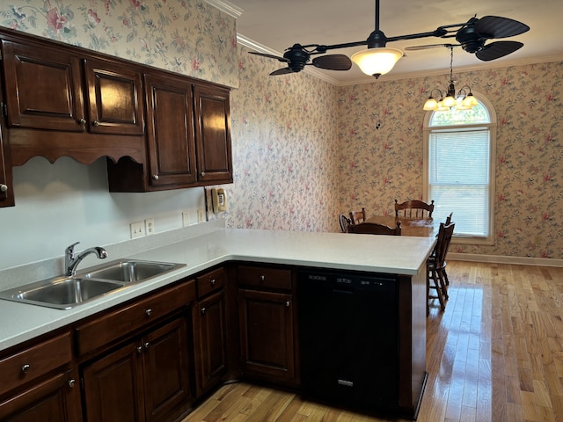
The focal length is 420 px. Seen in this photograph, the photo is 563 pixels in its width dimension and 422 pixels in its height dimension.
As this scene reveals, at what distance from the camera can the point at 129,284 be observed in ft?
6.57

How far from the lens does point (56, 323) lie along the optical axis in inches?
62.9

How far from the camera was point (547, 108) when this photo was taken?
5.47 m

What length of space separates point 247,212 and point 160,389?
2193mm

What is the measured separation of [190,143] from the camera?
2770mm

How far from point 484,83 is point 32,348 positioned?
19.8 feet

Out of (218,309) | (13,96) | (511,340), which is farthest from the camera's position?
(511,340)

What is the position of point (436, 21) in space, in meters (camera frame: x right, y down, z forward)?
(1.38, -1.68, 3.72)

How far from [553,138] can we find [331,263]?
186 inches

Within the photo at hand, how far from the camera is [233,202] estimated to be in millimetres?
3900

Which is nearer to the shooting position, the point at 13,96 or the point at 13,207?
the point at 13,96

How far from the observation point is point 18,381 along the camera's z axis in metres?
1.48

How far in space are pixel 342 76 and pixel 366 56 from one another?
4011 mm

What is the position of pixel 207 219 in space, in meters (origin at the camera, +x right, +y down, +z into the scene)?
(-0.61, 0.07, 3.46)

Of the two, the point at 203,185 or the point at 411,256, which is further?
the point at 203,185

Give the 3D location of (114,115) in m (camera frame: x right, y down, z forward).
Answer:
(-0.88, -0.50, 2.21)

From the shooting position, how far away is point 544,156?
5547 mm

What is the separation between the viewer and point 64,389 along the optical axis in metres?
1.66

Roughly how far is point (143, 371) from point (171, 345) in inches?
8.4

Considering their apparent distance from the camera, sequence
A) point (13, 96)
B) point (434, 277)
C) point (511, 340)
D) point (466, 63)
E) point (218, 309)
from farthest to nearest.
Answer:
1. point (466, 63)
2. point (434, 277)
3. point (511, 340)
4. point (218, 309)
5. point (13, 96)

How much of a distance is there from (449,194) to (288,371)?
14.7ft

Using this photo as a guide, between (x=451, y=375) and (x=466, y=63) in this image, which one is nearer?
(x=451, y=375)

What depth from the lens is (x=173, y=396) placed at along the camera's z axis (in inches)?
89.0
